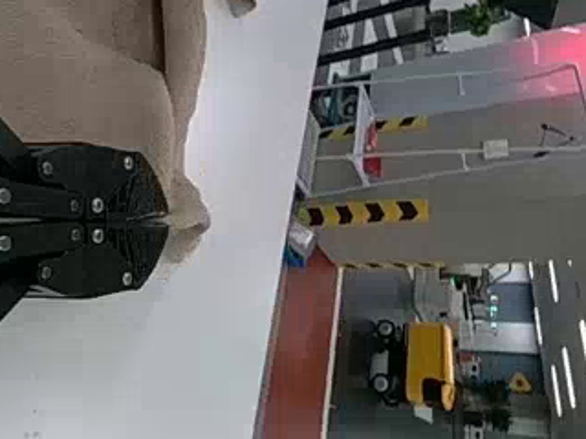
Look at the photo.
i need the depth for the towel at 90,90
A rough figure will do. Measured from the camera, the towel at 90,90 is 0.3m away.
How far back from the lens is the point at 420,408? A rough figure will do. The distance from the camera to the point at 420,408 is 5.9m.
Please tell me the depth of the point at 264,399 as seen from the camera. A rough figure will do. In this image, the depth of the point at 264,399 is roughly 2.0m.
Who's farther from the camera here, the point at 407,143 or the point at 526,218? Between the point at 407,143 and the point at 526,218, the more distant from the lens is the point at 407,143.
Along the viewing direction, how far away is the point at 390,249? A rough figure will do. The point at 390,249 lies at roughly 2.7m from the camera.
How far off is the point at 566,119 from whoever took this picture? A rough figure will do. The point at 566,119 sits 2.1m from the camera.
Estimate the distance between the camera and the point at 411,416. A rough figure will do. Measured from the camera, the point at 411,416 is 5.4m away.
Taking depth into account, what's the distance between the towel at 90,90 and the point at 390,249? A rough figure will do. Measured point to point, the towel at 90,90 and the point at 390,249 are 2.6m apart.
